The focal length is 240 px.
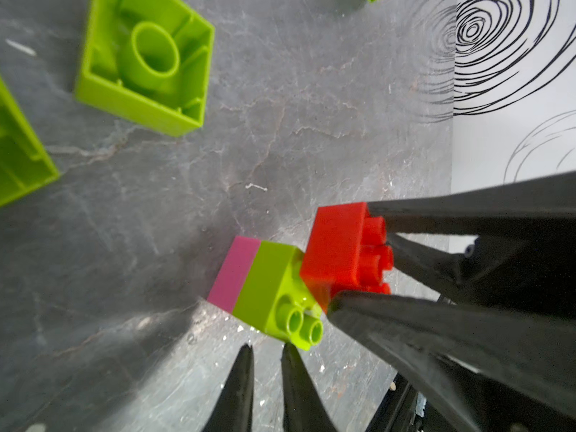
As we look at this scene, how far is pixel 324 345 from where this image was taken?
189 millimetres

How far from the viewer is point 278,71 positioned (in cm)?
13.5

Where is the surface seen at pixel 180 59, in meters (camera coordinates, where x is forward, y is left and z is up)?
(0.080, 0.037, 0.050)

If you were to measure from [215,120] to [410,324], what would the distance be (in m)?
0.101

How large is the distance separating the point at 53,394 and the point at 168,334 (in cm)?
3.6

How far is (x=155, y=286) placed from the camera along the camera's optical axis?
0.292 ft

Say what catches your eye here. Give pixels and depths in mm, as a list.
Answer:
- worktop [296,112]: 149 mm

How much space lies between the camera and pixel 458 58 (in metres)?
0.539

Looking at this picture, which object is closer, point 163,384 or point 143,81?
point 143,81

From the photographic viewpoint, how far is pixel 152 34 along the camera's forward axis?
0.066m

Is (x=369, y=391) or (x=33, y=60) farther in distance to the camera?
(x=369, y=391)

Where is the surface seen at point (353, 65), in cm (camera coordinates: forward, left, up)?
(19.9, -5.1, 11.2)

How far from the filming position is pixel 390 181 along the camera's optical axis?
27.5 cm

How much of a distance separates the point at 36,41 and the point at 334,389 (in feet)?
0.833

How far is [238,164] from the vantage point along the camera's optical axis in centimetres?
11.7

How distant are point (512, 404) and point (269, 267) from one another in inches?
3.41

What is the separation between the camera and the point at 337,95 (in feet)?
0.602

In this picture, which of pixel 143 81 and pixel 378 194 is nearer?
pixel 143 81
